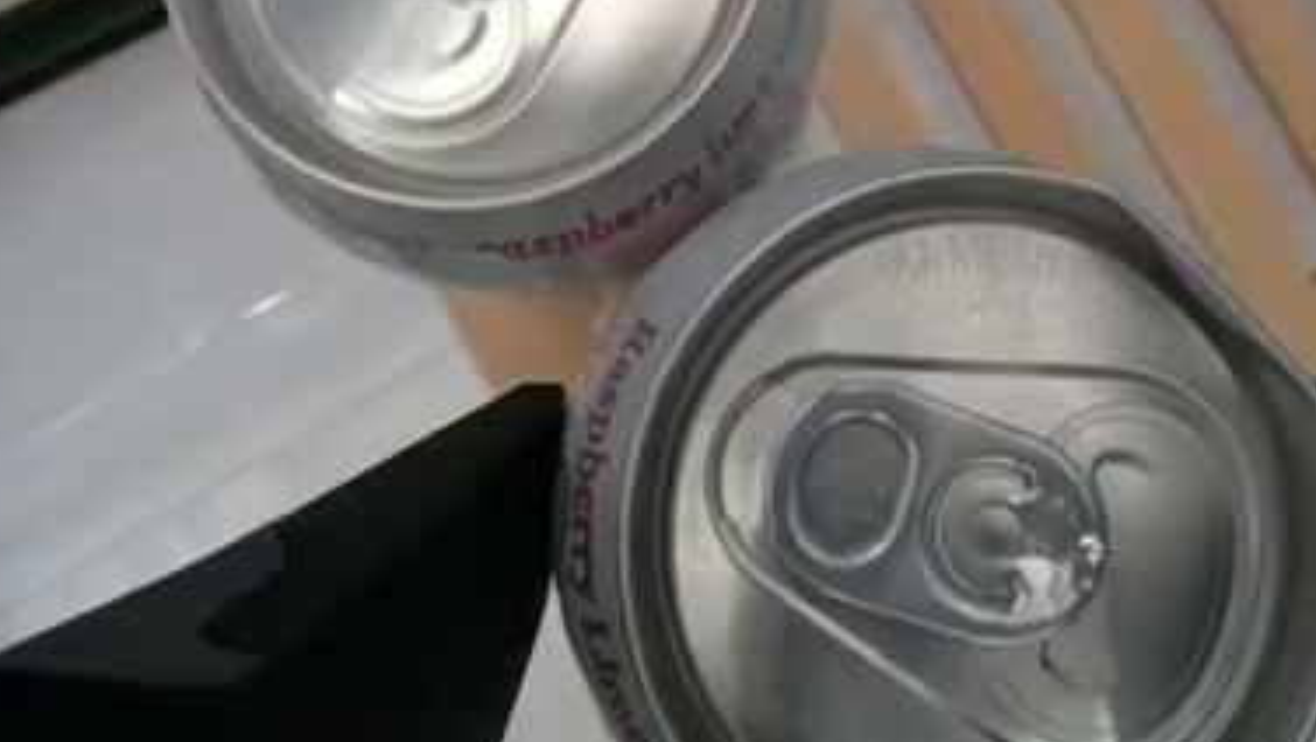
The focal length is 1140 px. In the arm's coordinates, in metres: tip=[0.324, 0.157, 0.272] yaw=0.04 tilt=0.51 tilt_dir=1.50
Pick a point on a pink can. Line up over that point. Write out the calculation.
Pink can: pixel (967, 491)
Spot straight below the gripper: (898, 430)
Offset right in the image ≈ 0.001 m
Offset up in the image ≈ -0.005 m
Image right, in the arm's axes = (cos(yaw), sin(yaw)) = (cos(0.04), sin(0.04)) = (0.999, 0.040)
Image up, in the arm's axes = (-sin(yaw), cos(yaw)) = (-0.040, 0.999)
Move = offset right * image right + offset up * image up = 0.001 * (0.999, 0.040) + (-0.005) * (-0.040, 0.999) = (0.001, -0.005) m
New position = tip + move = (0.324, 0.157) + (0.001, -0.005) = (0.325, 0.152) m
Distance to move = sqrt(0.001^2 + (-0.005)^2) = 0.005 m
Already lined up (within 0.02 m)? 0.005 < 0.02, so yes
